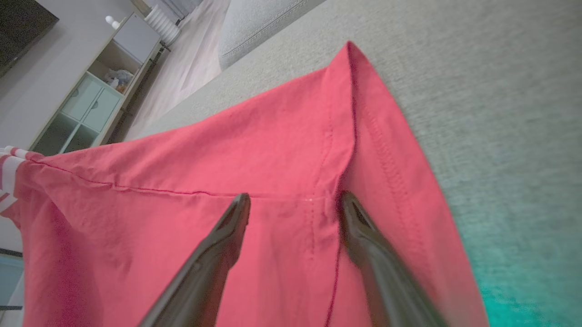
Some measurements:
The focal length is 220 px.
[request] Answer this for the image: the red cloth at (x=228, y=150) closer to the camera than the grey cushion at (x=500, y=91)?
[A] Yes
[B] No
[reply] [B]
[request] Answer this for the image: the spot at (x=122, y=35) closer to the camera than the cabinet at (x=91, y=104)?
[A] No
[B] Yes
[reply] [A]
[request] Answer this for the image: the spot at (x=370, y=154) closer to the camera than the spot at (x=123, y=312)?
[A] No
[B] Yes
[reply] [B]
[request] Answer this for the image: the spot at (x=208, y=27) closer to the camera than the spot at (x=131, y=166)?
[A] Yes
[B] No
[reply] [B]
[request] Answer this for the image: the spot at (x=459, y=88) closer to the camera than the spot at (x=90, y=19)?
[A] No
[B] Yes
[reply] [B]
